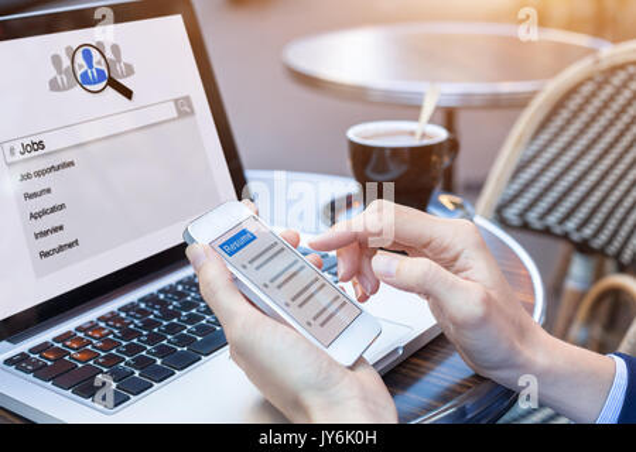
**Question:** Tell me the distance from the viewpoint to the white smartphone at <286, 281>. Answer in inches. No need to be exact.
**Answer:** It's about 22 in away.

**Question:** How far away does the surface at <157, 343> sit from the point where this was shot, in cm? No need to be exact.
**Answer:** 61 cm, roughly.

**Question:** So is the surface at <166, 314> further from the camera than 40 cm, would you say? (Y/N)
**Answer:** Y

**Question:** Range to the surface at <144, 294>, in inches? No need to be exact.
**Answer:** Estimated at 27 in.

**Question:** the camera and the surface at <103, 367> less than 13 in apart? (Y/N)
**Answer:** N

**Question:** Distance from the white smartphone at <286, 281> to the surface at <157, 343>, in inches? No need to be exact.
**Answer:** 4 in

